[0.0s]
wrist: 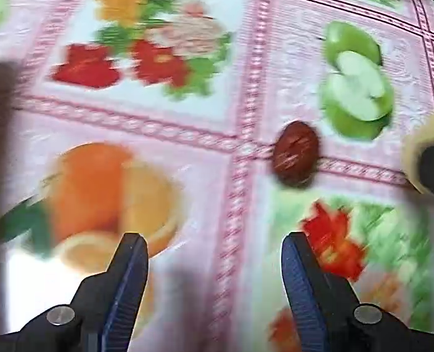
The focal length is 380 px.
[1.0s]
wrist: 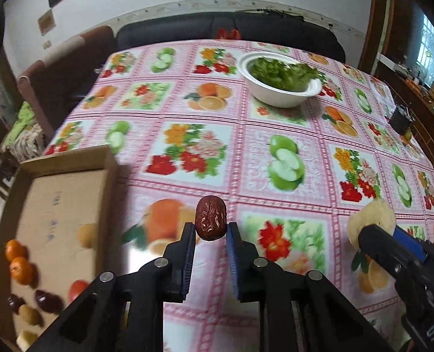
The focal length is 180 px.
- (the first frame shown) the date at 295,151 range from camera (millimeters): 168
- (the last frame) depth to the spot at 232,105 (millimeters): 283
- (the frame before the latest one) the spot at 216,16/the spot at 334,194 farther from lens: spot at 216,16
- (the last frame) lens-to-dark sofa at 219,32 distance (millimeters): 957
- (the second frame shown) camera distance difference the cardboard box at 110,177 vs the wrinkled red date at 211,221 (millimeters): 56
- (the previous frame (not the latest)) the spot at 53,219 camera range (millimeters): 158
